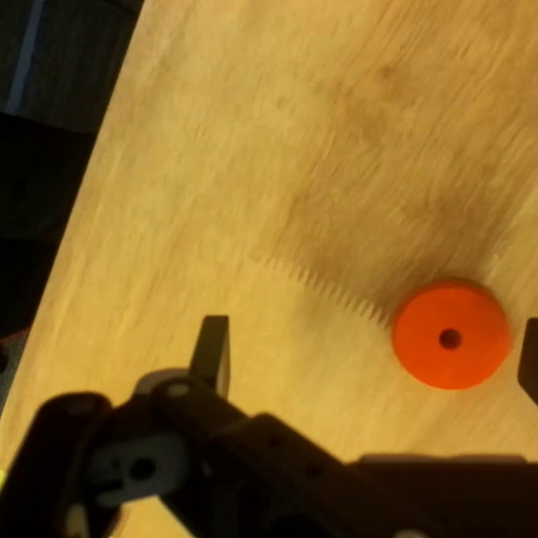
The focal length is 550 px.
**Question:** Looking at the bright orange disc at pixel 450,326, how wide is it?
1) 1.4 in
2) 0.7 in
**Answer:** 1

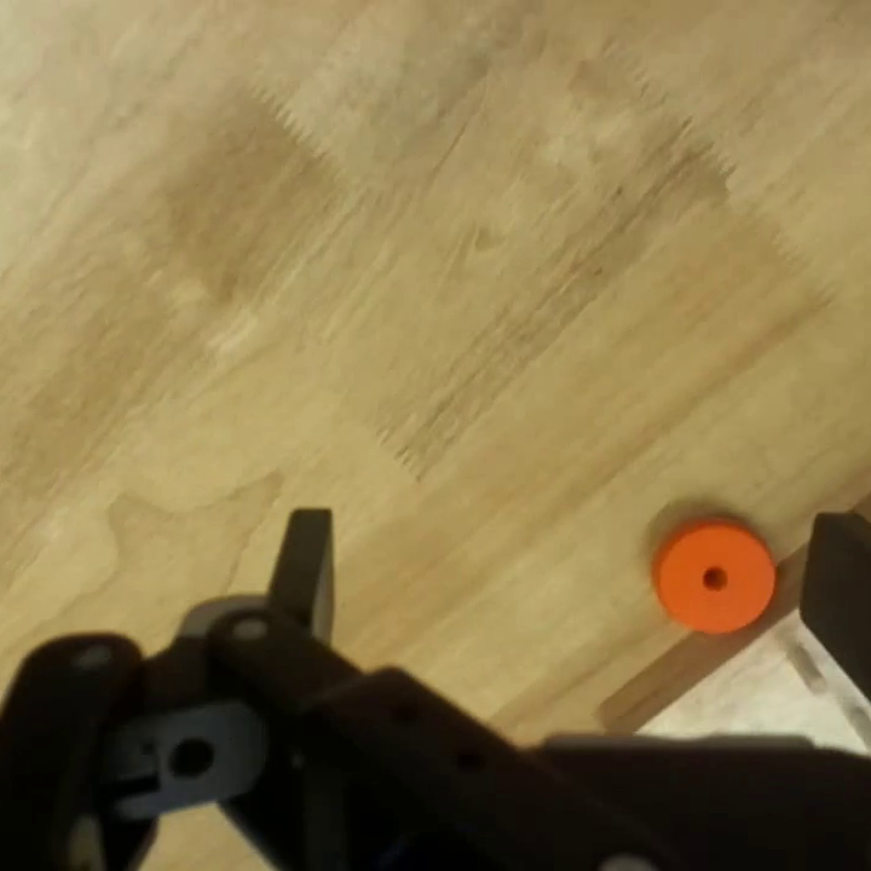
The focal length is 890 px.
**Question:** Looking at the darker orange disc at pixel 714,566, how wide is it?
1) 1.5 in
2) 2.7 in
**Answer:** 1

